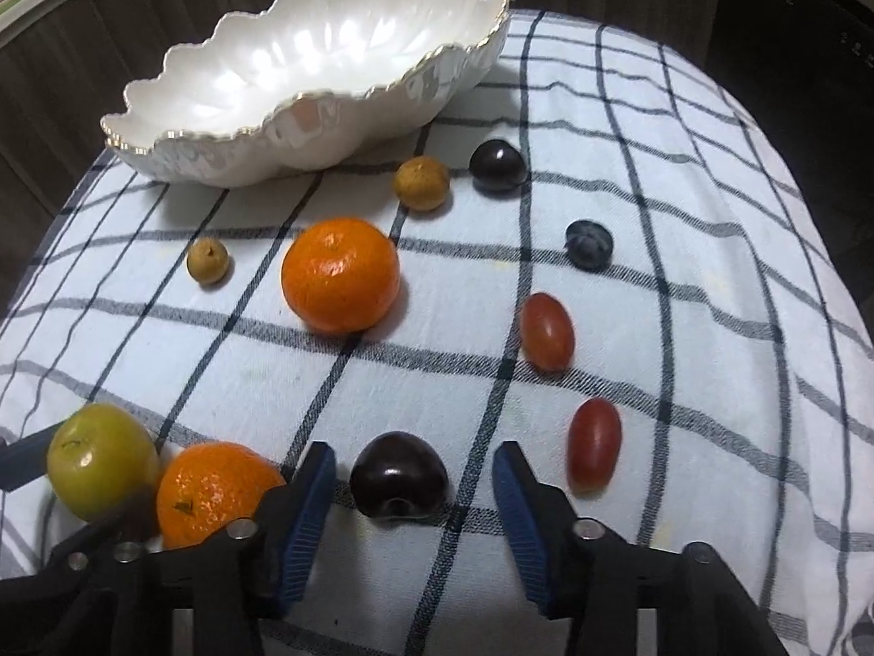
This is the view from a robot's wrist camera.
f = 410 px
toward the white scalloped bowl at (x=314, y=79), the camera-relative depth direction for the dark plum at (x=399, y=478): farther
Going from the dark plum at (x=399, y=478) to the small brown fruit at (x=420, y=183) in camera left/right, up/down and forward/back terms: 0.7 centimeters right, 10.7 centimeters up and 6.2 centimeters forward.
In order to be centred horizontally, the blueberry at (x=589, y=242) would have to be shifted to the left.
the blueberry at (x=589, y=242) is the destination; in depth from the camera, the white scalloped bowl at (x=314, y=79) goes closer
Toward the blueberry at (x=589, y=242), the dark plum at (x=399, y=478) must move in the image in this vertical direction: up.
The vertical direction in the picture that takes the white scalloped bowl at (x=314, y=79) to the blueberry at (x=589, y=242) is down.
